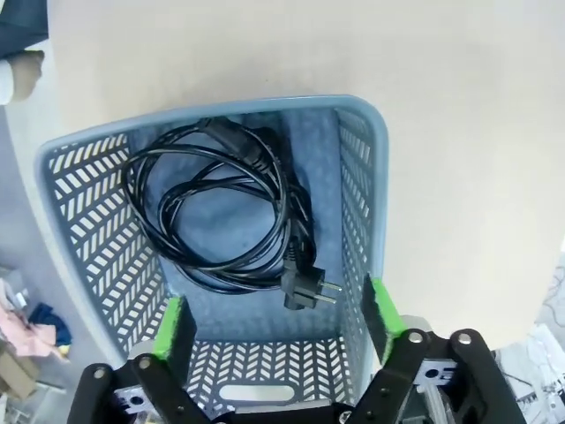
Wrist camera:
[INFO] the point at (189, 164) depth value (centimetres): 29.2
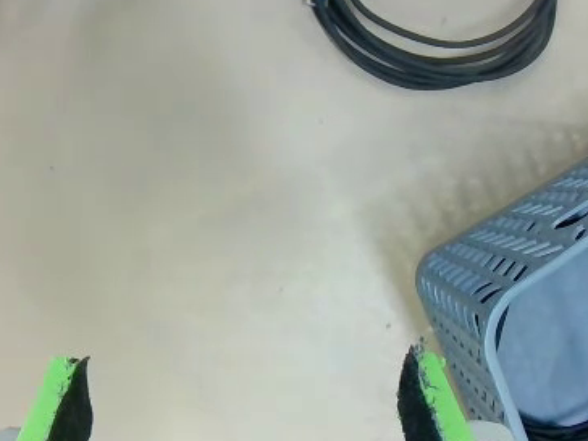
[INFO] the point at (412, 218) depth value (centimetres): 34.4
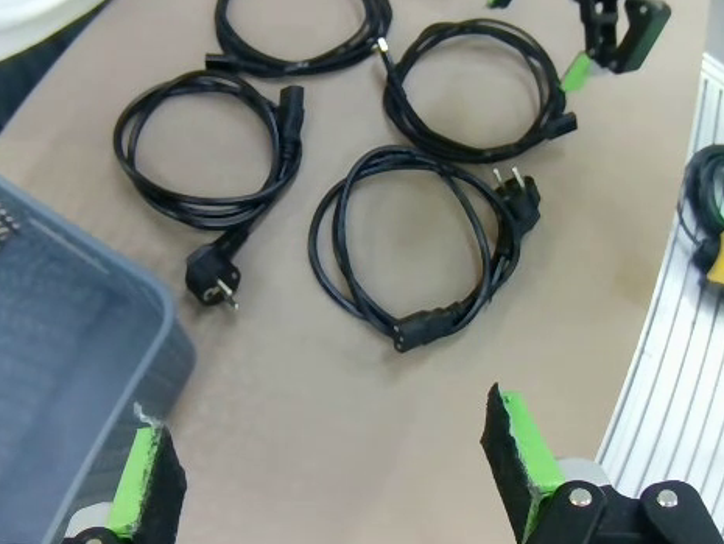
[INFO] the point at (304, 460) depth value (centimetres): 39.3
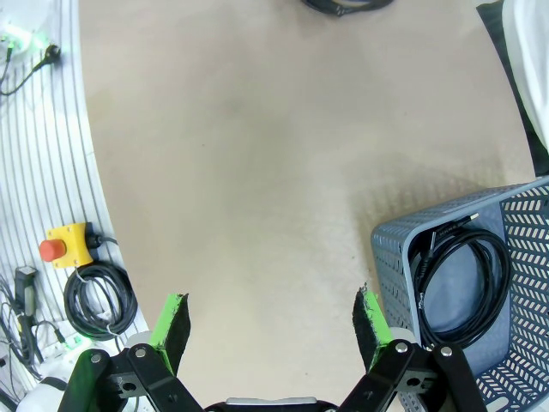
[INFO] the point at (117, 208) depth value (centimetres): 36.0
